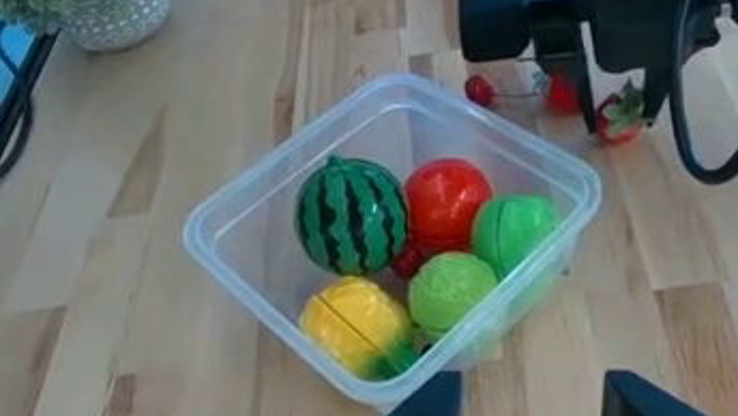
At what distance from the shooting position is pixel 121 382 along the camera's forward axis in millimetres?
422

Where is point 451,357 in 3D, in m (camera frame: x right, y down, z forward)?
(0.038, 0.067, 0.315)

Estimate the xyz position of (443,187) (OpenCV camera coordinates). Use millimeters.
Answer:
(41, -11, 388)

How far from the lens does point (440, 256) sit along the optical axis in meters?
0.366

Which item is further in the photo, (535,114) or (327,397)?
(535,114)

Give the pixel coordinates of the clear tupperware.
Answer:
(389, 236)

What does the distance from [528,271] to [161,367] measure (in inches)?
8.77

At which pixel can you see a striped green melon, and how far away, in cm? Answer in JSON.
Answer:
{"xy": [352, 213], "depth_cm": 37.9}

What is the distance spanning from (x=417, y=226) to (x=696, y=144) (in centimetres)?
20.5

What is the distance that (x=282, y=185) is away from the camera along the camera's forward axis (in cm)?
43.1

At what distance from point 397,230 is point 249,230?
0.312ft

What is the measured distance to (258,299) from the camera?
1.188 feet

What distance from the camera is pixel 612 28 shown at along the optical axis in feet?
1.182

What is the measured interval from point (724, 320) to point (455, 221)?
15.5 cm

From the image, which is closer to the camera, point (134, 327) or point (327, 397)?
point (327, 397)

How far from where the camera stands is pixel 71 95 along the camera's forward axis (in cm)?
64.4

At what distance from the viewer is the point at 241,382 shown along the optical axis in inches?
15.85

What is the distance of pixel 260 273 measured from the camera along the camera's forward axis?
1.457 feet

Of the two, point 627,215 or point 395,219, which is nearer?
point 395,219
